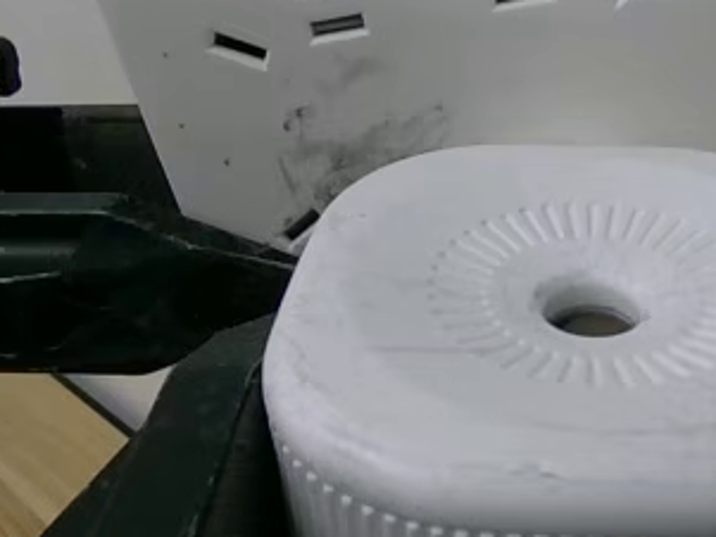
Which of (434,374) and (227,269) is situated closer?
(434,374)

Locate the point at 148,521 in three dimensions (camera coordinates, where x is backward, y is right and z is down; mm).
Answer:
(-66, -14, 17)

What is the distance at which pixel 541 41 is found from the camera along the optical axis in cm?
10.8

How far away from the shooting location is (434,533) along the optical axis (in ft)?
0.211

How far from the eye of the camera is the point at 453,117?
0.115m

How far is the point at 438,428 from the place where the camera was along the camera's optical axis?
0.218ft

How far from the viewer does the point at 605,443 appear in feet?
0.208

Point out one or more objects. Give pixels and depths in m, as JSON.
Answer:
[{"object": "heater", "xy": [600, 424], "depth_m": 0.065}]

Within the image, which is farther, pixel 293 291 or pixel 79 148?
pixel 79 148

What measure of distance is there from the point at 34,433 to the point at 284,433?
464mm

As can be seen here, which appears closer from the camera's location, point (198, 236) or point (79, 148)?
point (198, 236)

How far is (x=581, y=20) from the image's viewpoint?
106 mm

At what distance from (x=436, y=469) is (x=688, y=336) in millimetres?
26

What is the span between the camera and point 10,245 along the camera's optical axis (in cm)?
13.2

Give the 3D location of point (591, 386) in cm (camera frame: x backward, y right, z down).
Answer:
(-7.0, 1.8, 0.9)

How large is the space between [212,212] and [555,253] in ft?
0.187

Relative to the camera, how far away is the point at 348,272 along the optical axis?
3.34 inches

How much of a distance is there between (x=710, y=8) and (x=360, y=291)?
0.184 ft
